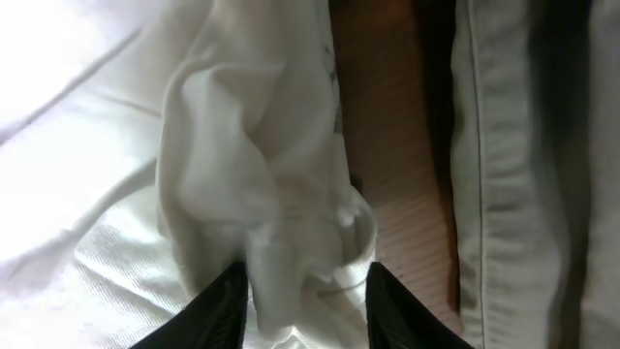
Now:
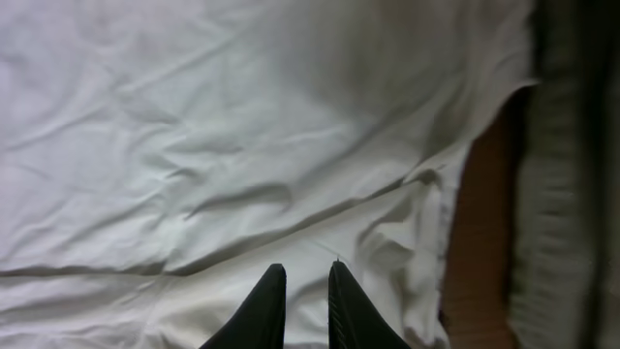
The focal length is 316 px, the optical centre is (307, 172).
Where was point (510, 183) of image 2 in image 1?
[441, 166]
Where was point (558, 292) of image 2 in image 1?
[519, 306]
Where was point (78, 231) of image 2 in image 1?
out of view
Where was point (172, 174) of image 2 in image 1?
out of view
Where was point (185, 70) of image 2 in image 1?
out of view
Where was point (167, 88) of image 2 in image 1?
out of view
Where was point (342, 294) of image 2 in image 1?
on the gripper
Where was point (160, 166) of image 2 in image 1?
out of view
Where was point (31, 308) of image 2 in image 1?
out of view
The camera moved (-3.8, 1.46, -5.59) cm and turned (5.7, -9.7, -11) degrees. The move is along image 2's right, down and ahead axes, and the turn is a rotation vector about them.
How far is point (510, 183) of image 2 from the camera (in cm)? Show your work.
Match in image 1: (441, 166)
Lens distortion: small
With the camera's turn undone = (441, 166) rotated by (-5.7, 9.7, 11) degrees = (506, 232)
Shift in y = 232 − 183 = 49 px
Pixels from centre = 232 − 172 = 60 px
Depth = (focal length × move down − pixels from centre × move ahead) ÷ shift = (316 × 1.46 − 60 × (-5.59)) ÷ 49 = (461.36 − (-335.4)) ÷ 49 = 796.76 ÷ 49 = 16.3 cm
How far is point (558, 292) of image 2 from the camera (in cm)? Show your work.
Match in image 1: (519, 306)
Lens distortion: small
With the camera's turn undone = (519, 306) rotated by (-5.7, 9.7, 11) degrees = (583, 420)
Shift in y = 420 − 292 = 128 px
Pixels from centre = 420 − 172 = 248 px
Depth = (focal length × move down − pixels from centre × move ahead) ÷ shift = (316 × 1.46 − 248 × (-5.59)) ÷ 128 = (461.36 − (-1386.32)) ÷ 128 = 1847.68 ÷ 128 = 14.4 cm
